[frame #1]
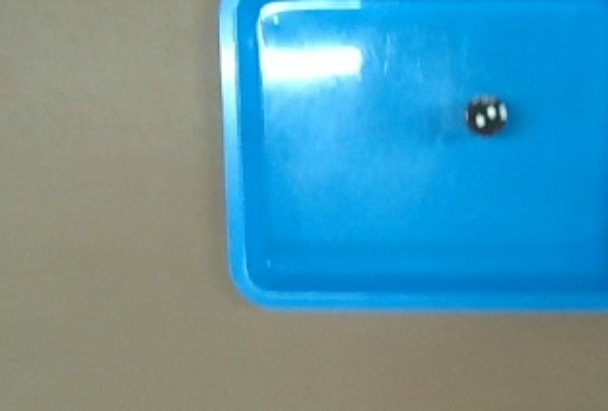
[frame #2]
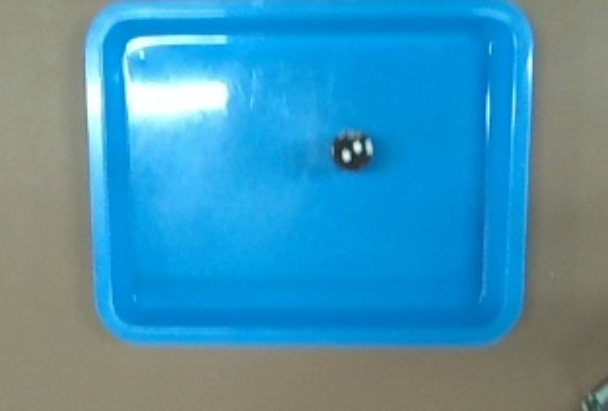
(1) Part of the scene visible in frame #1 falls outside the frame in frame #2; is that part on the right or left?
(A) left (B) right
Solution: (A) left
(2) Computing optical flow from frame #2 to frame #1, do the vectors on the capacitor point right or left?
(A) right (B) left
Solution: (A) right
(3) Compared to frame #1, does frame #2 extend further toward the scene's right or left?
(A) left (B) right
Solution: (B) right
